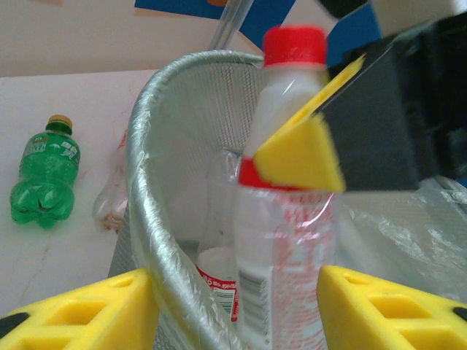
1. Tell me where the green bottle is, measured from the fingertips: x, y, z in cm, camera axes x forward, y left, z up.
[20.9, 20.5, 1.1]
